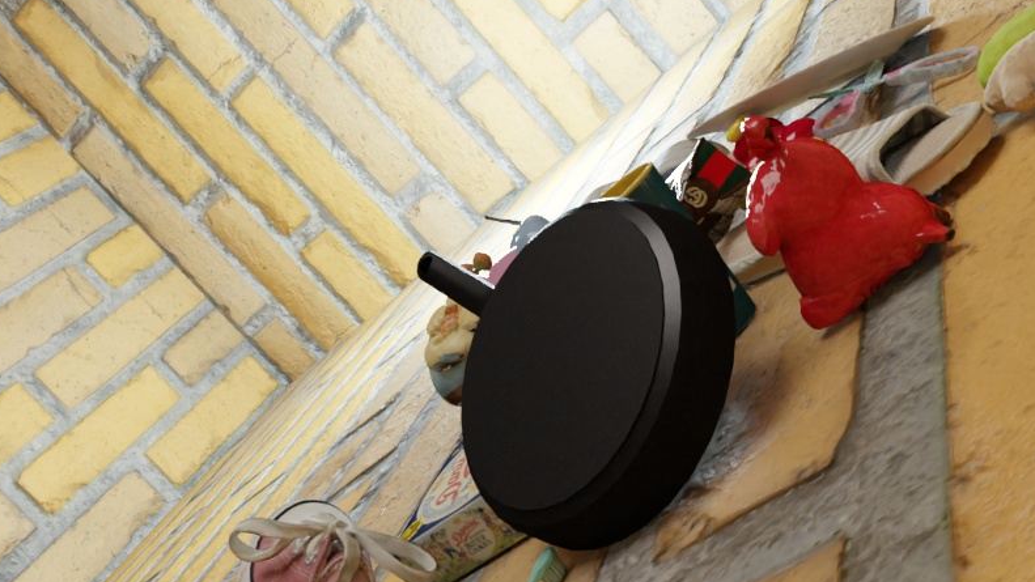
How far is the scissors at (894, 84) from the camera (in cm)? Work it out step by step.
Opposite edges: (812, 130), (977, 47)
Physical span parallel to the image plane ≈ 14.5 cm
Apparent span = √((977 − 812)² + (130 − 47)²) = 185 px
Focal length ≈ 1200 px
Distance = focal length × physical span ÷ apparent span = 1200 × 14.5 ÷ 185 = 94.1 cm
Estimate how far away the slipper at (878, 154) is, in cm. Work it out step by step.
Opposite edges: (719, 250), (992, 115)
Physical span parallel to the image plane ≈ 20.5 cm
Apparent span = √((992 − 719)² + (250 − 115)²) = 305 px
Distance = focal length × physical span ÷ apparent span = 1200 × 20.5 ÷ 305 = 80.7 cm
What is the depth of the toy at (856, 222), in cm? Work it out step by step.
Opposite edges: (748, 116), (879, 288)
Physical span parallel to the image plane ≈ 11.8 cm
Apparent span = √((879 − 748)² + (288 − 116)²) = 216 px
Distance = focal length × physical span ÷ apparent span = 1200 × 11.8 ÷ 216 = 65.6 cm
